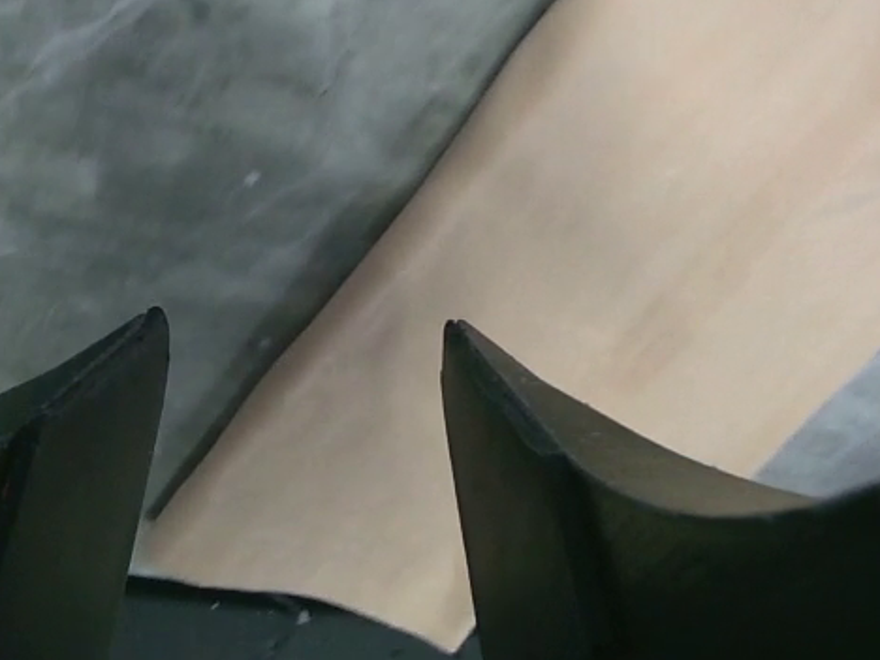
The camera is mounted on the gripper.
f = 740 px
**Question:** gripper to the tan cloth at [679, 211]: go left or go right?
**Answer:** right

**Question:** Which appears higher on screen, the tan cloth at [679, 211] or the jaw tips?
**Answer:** the tan cloth at [679, 211]

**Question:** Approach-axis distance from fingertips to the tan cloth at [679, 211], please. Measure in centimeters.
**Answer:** 6.4

